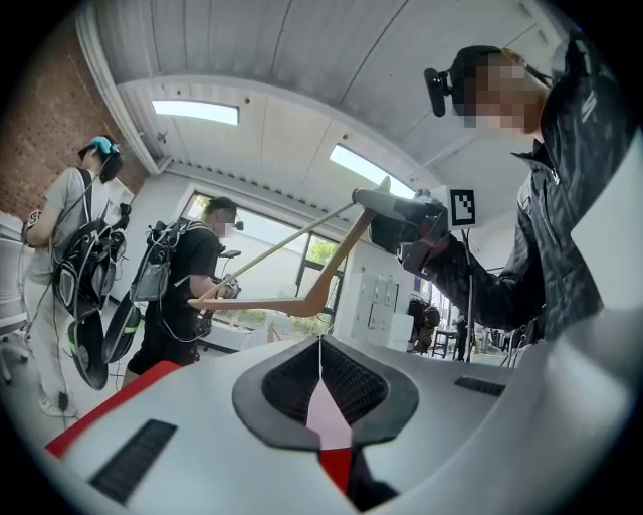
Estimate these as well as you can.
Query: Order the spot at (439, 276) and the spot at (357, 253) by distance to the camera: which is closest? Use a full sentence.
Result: Of the spot at (439, 276) and the spot at (357, 253), the shallower in depth is the spot at (439, 276).
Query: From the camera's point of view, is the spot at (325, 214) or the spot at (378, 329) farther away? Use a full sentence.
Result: As for the spot at (378, 329) and the spot at (325, 214), the farther away is the spot at (325, 214).
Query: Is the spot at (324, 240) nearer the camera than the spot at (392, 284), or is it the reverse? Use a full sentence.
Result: Of the spot at (392, 284) and the spot at (324, 240), the one nearer the lens is the spot at (392, 284).
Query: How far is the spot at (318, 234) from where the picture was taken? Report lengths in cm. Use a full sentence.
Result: Seen from the camera, the spot at (318, 234) lies at a depth of 339 centimeters.
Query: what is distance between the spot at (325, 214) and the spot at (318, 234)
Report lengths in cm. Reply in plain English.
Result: Straight-line distance, the spot at (325, 214) to the spot at (318, 234): 51 centimeters.
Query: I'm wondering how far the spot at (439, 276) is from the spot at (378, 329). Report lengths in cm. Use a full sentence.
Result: The 3D distance between the spot at (378, 329) and the spot at (439, 276) comes to 288 centimeters.
